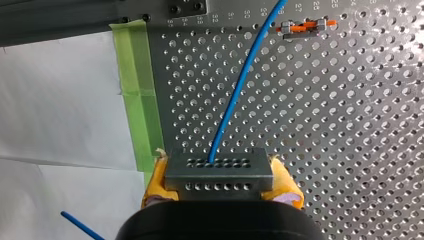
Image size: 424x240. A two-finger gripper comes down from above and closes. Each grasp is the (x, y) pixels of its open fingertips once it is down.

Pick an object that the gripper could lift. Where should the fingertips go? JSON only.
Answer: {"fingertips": [[303, 48], [307, 6]]}

